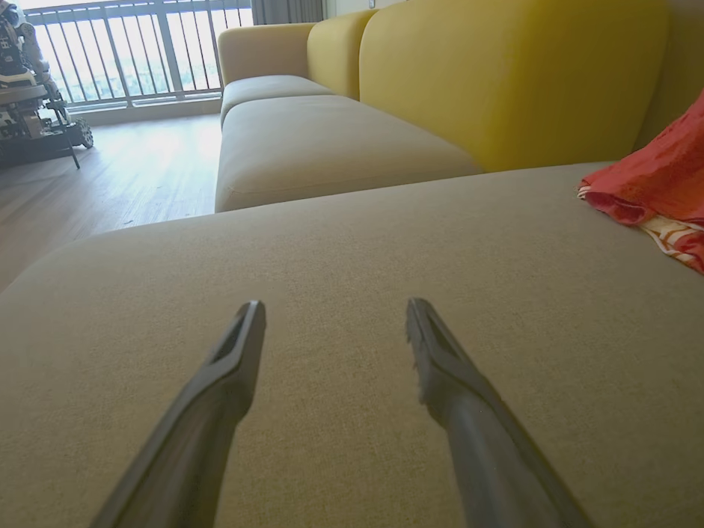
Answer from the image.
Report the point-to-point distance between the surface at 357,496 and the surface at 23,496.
Around 18.5 cm, point to point.
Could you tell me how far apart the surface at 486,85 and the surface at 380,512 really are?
About 86.7 cm apart.
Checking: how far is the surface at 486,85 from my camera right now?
The camera is 82.0 cm from the surface at 486,85.
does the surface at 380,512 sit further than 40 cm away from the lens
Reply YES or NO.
NO
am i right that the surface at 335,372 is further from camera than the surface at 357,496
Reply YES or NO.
YES
